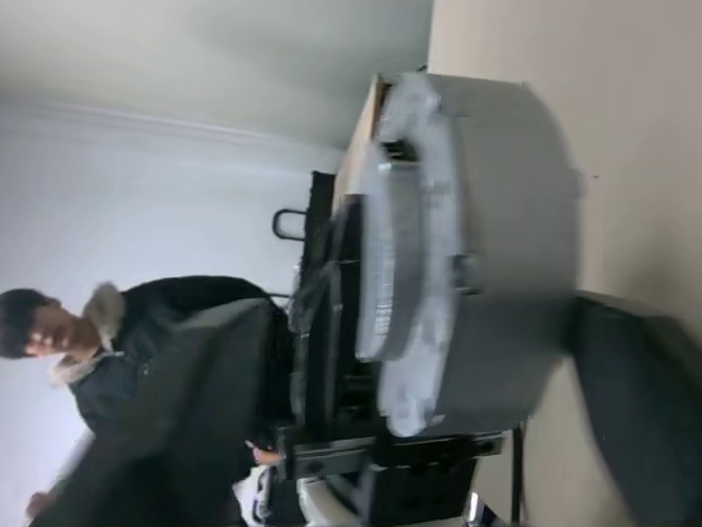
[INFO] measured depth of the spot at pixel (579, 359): 9.1 cm
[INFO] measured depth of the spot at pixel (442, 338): 8.8 cm
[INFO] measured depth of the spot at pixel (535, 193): 8.9 cm
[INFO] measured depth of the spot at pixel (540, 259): 8.7 cm
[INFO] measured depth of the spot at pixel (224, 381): 8.2 cm
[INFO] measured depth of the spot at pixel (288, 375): 17.1 cm
